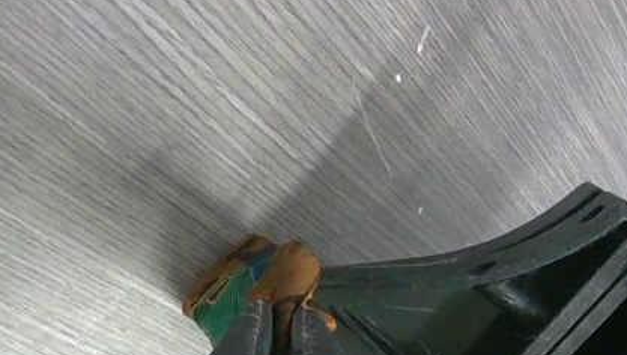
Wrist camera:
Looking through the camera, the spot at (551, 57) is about 291 millimeters away.
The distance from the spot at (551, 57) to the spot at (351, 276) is 156 millimeters.
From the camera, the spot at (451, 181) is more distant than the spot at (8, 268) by 95 millimeters.
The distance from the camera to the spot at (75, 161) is 183 millimeters.
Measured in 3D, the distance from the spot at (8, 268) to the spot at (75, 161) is 36 millimeters.
